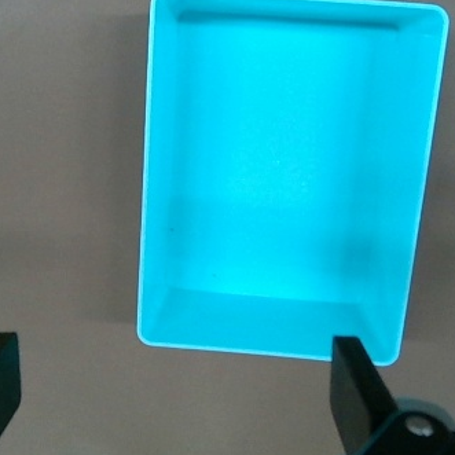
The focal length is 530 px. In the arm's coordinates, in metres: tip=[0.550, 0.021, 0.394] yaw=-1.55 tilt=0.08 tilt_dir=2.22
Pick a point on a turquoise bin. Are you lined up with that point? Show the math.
Turquoise bin: pixel (292, 103)
Spot straight below the gripper: (226, 148)
Error right in the image: about 0.067 m
Error up in the image: about 0.046 m
Image right, in the arm's axes = (cos(yaw), sin(yaw)) = (cos(-1.55), sin(-1.55)) = (0.021, -1.000)
Image up, in the arm's axes = (-sin(yaw), cos(yaw)) = (1.000, 0.021)
Move = error right * image right + error up * image up = 0.067 * (0.021, -1.000) + 0.046 * (1.000, 0.021) = (0.047, -0.066) m
Goal = tip + move = (0.550, 0.021) + (0.047, -0.066) = (0.597, -0.045) m
Distance to move = sqrt(0.047^2 + (-0.066)^2) = 0.081 m
Lined up (within 0.02 m)? 0.081 >= 0.02, so no
